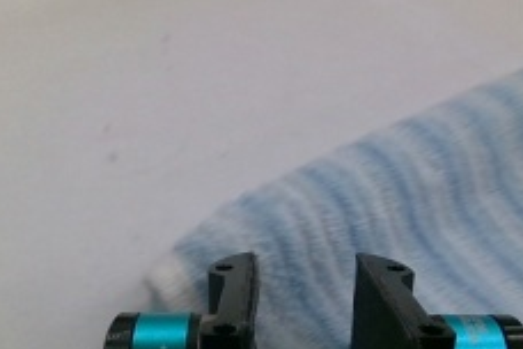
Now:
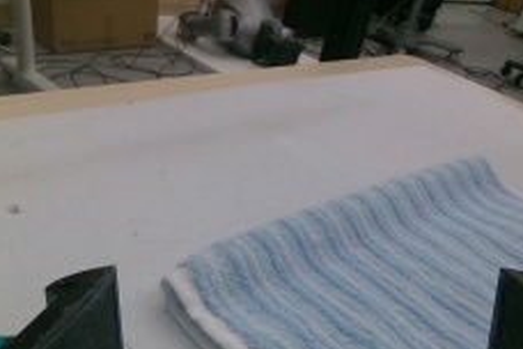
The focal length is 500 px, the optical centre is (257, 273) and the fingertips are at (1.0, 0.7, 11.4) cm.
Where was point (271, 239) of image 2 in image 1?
[351, 186]
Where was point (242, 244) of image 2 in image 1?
[295, 197]
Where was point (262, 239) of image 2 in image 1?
[334, 186]
